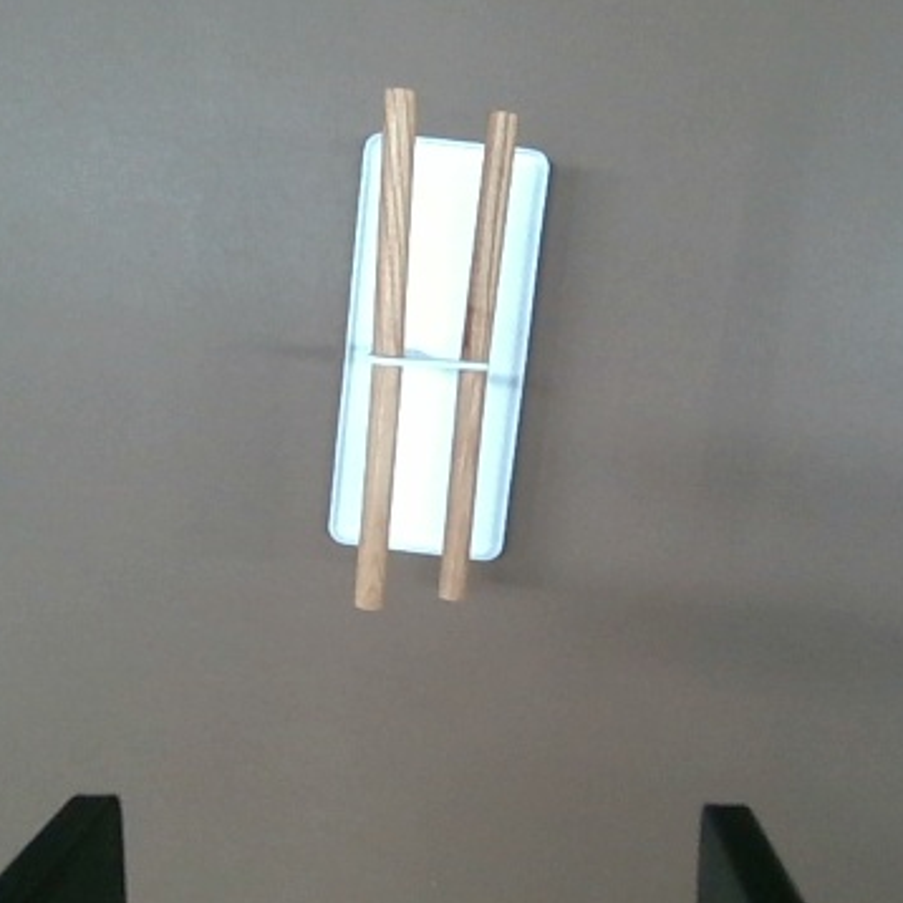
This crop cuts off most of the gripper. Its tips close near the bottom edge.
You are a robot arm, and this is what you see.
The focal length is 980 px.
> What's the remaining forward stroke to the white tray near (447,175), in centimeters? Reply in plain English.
39.5 cm along the approach axis.
